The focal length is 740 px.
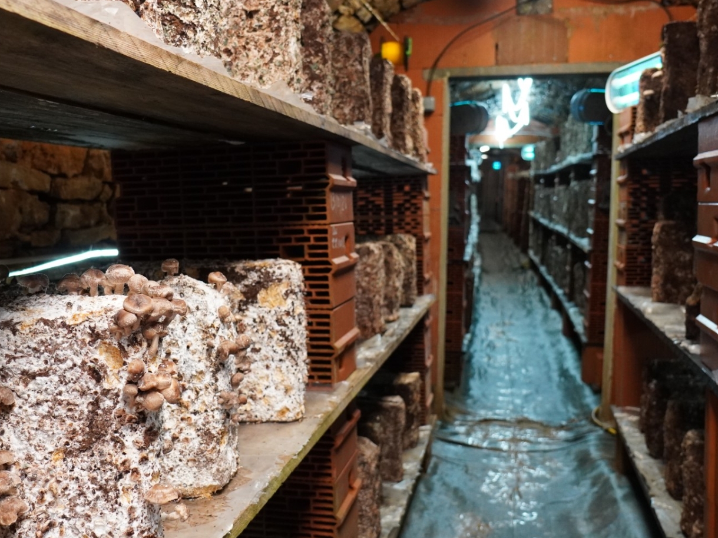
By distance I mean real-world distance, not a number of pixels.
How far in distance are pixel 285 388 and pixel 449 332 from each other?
16.8 ft

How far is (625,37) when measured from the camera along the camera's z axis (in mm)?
5798

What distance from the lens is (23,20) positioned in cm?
84

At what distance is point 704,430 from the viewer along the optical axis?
3.35m

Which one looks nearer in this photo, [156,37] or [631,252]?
[156,37]

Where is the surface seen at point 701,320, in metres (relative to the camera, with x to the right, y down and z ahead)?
(1.21, 0.18, 2.70)

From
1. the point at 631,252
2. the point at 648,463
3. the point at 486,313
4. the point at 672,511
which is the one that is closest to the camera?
the point at 672,511

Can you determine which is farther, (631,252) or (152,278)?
(631,252)

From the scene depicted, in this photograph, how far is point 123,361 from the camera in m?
1.12

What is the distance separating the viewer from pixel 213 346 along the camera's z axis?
1601 millimetres

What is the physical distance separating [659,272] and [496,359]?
13.6ft

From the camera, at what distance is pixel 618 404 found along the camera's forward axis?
5298mm

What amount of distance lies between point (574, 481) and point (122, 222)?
12.1ft

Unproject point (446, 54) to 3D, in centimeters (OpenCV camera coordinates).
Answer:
(70, -172, 605)

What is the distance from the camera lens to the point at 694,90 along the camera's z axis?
3470mm

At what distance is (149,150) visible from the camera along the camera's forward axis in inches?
94.7

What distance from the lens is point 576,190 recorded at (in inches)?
318

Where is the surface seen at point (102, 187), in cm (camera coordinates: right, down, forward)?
(-107, -34, 304)

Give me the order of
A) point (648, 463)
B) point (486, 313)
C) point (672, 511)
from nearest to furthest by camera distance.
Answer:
point (672, 511), point (648, 463), point (486, 313)

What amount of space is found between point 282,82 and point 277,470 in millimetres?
1023

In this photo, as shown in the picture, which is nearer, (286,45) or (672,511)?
(286,45)

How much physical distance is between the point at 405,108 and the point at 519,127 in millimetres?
5343

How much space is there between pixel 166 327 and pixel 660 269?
355cm
